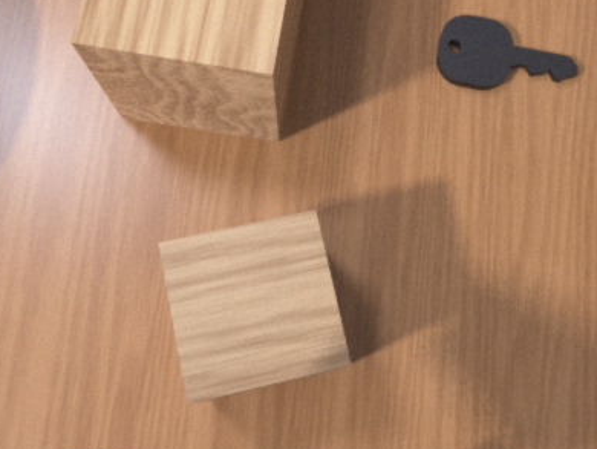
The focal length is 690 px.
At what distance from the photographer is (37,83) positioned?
205 mm

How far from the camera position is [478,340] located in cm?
18.8

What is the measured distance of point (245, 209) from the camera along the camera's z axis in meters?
0.20

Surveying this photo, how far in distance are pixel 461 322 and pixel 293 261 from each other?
0.06 metres

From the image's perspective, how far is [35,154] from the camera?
0.20 m

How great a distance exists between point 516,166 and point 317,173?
0.06 meters

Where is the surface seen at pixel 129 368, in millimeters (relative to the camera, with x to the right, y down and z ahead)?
(-44, 38, 187)

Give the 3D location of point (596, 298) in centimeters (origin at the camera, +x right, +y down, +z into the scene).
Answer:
(8.4, 2.1, 19.0)

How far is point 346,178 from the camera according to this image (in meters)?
0.20

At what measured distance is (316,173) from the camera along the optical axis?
0.652ft

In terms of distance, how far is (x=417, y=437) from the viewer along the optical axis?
0.598 feet

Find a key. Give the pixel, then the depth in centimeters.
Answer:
(492, 55), 20.3 centimeters

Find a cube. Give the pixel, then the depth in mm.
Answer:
(253, 307), 154 mm

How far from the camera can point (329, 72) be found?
0.21m

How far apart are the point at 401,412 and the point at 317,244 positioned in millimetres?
58
